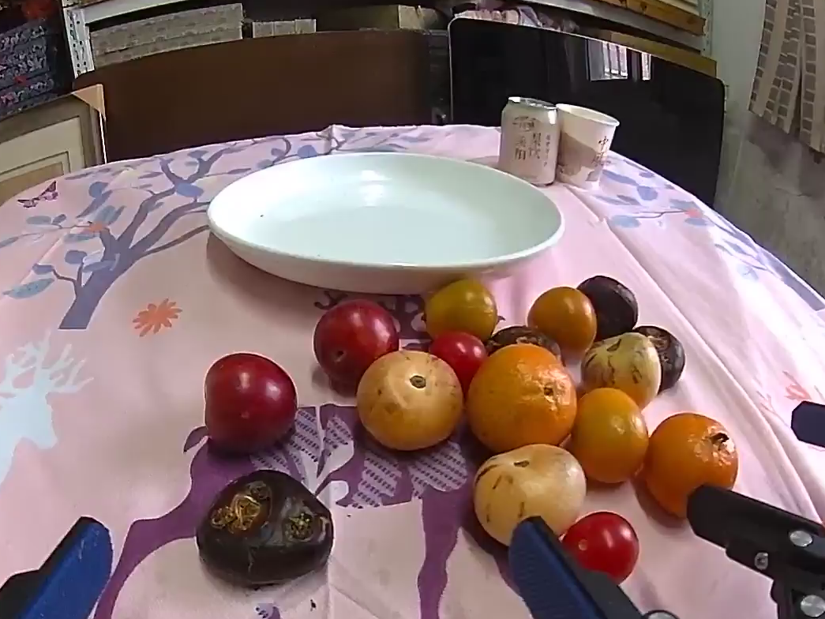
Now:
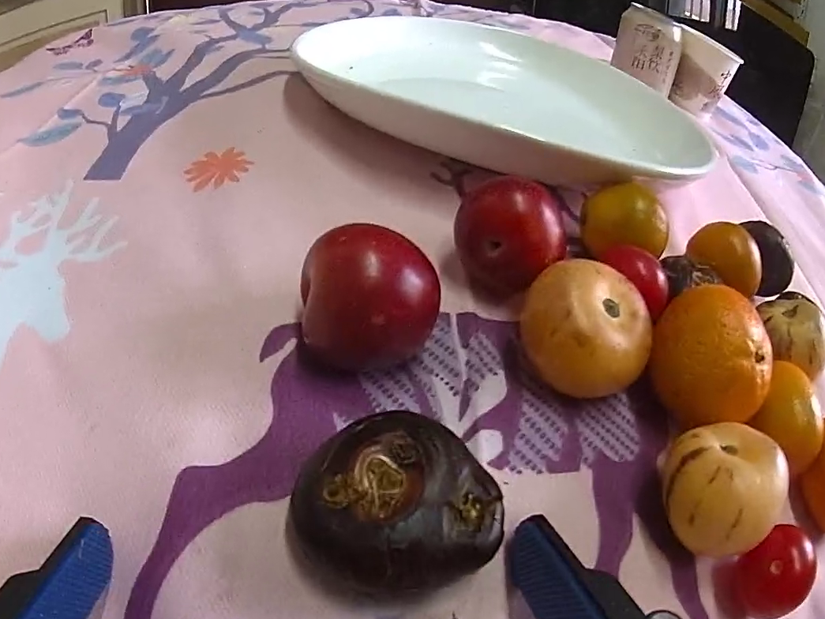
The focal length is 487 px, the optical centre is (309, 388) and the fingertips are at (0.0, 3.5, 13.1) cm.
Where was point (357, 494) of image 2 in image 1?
[230, 518]
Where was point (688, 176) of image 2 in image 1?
[527, 257]
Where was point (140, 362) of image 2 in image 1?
[104, 460]
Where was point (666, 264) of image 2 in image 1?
[495, 336]
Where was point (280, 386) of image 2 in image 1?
[196, 467]
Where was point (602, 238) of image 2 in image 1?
[439, 328]
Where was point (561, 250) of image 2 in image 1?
[392, 347]
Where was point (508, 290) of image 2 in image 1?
[355, 383]
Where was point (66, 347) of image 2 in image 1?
[55, 453]
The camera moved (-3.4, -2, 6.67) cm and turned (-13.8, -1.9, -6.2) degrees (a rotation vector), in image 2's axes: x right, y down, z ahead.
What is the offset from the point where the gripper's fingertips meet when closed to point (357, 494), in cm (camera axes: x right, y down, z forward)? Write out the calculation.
Same point in image 1: (230, 518)
Lens distortion: small
With the camera's turn undone = (230, 518) rotated by (13.8, 1.9, 6.2) degrees = (242, 390)
Shift in x = 242 - 357 = -115 px
Pixels from centre = 242 - 309 = -67 px
Depth = (focal length * move right - pixels from centre * move ahead) / shift = (487 * (-3.4) - (-67) * 6.67) / (-115) = (-1655.8 - (-446.89)) / (-115) = -1208.91 / (-115) = 10.5 cm
Right of the camera = (x - centre x) * depth / focal length = (357 - 309) * 10.5 / 487 = 1.0 cm
Down from the camera = (y - centre y) * depth / focal length = (494 - 388) * 10.5 / 487 = 2.3 cm
Offset = (right, down, depth) - fingertips = (1.0, 2.3, 10.5) - (0.0, 3.5, 13.1) = (1.0, -1.2, -2.6) cm
If I closed now, would that point be between the fingertips? maybe
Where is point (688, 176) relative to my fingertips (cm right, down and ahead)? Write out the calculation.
Same point in image 1: (527, 257)
Lens distortion: too large to triangulate
Depth by eye ~ 14.9 cm
Right of the camera ~ 16.6 cm
Down from the camera ~ -9.3 cm
Offset = (right, down, depth) - fingertips = (16.6, -9.3, 14.9) - (0.0, 3.5, 13.1) = (16.6, -12.8, 1.8) cm
If I closed now, would that point be between the fingertips? no
